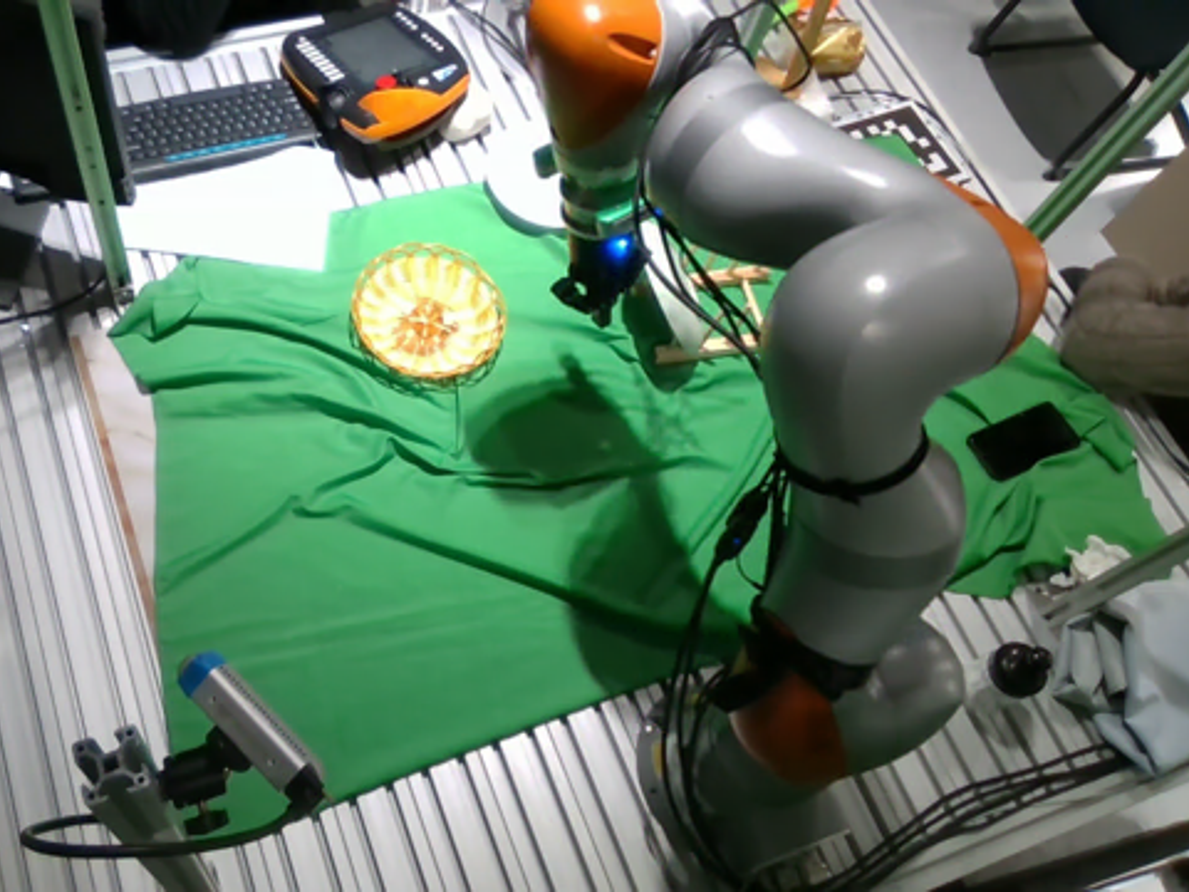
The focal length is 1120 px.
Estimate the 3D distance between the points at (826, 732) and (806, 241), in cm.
40.2
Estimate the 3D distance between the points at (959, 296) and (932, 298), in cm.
2.1
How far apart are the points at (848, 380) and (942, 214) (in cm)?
14.5
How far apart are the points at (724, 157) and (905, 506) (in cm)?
29.8
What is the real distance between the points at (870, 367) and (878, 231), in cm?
11.0
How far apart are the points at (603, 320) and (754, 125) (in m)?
0.468
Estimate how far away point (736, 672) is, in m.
0.980
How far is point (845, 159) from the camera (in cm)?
85.1
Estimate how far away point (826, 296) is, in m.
0.761
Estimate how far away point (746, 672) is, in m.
0.968
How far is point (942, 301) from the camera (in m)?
0.748
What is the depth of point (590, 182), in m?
1.121
